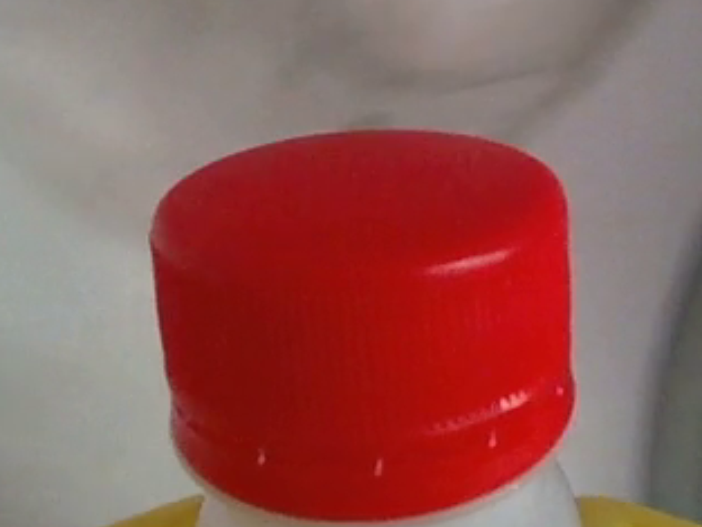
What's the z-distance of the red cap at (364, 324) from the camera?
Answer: About 6.0 centimetres.
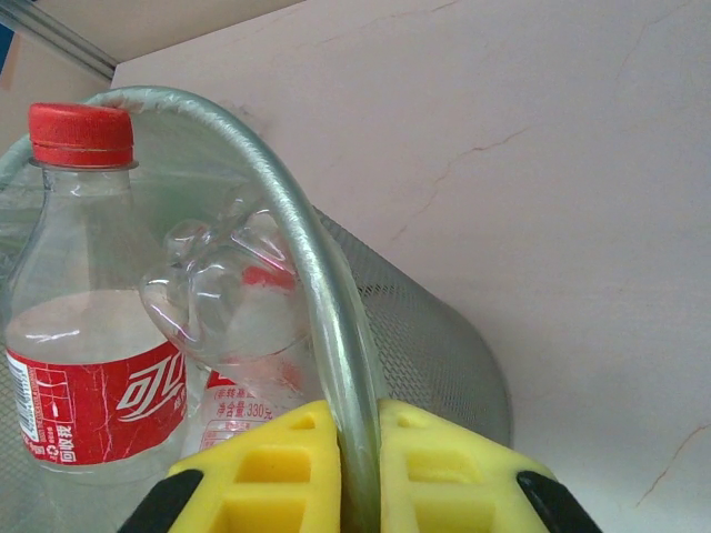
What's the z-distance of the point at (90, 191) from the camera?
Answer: About 14.5 centimetres.
